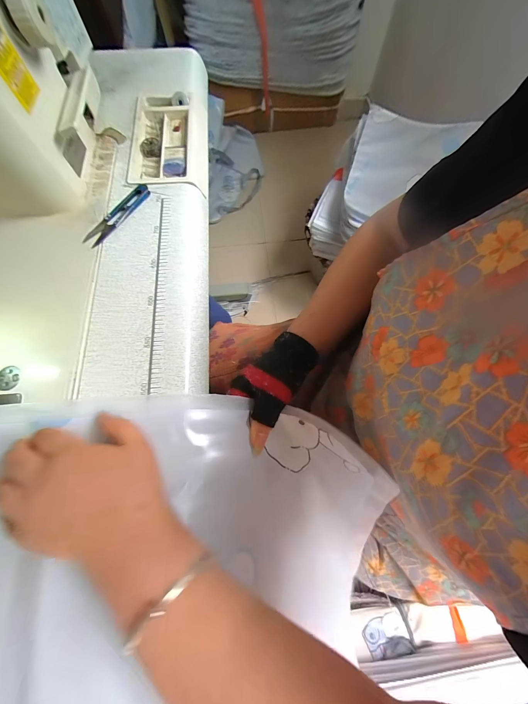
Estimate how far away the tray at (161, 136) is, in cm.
38.4
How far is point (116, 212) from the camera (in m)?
0.328
